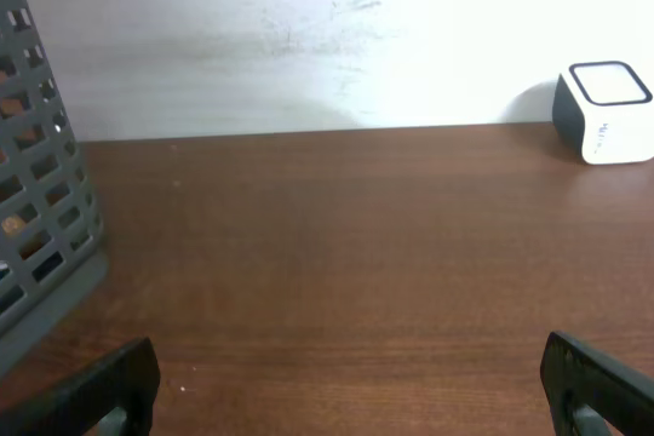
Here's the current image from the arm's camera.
Question: Straight-line distance, gripper fingertips to the grey perforated basket at pixel <34, 262>?
Answer: 0.296m

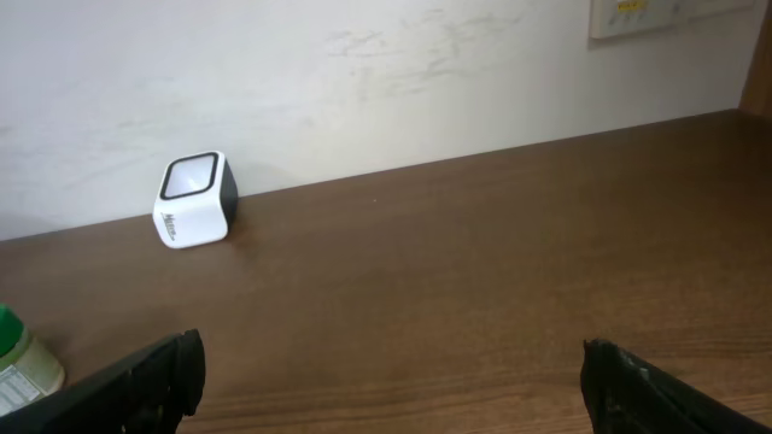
Question: Straight-line distance, gripper fingertips to the jar at pixel <30, 368>?
Answer: 0.365m

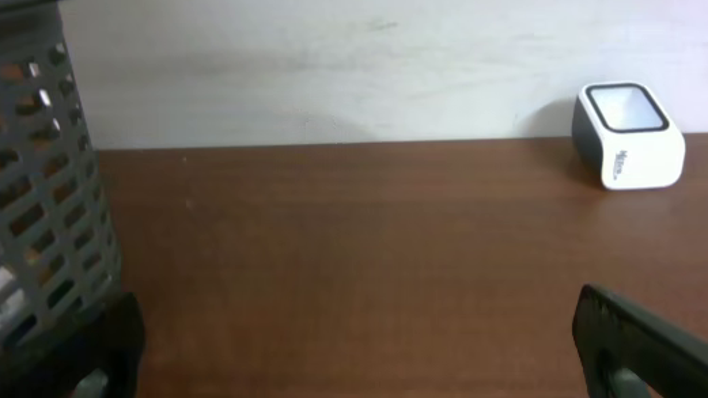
Question: Straight-line distance, gripper fingertips to the grey perforated basket at pixel <23, 258>?
Answer: 0.295m

